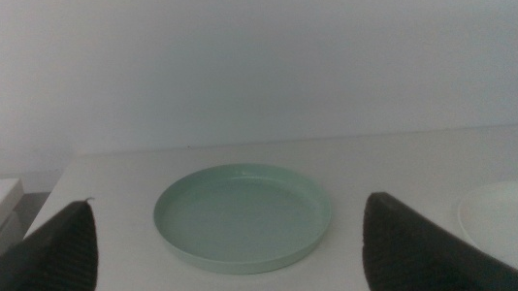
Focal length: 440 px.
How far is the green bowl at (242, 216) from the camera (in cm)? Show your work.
True size ≈ 18.1 cm
Edge pixels: (154, 219), (330, 219)
Size in the image = 330 - 154 = 176 px
Distance from the camera = focal length × true size / size in the image = 440 × 18.1 / 176 = 45.3 cm
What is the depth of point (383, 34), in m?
0.60
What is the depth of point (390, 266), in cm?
10.3
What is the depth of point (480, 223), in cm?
43.1
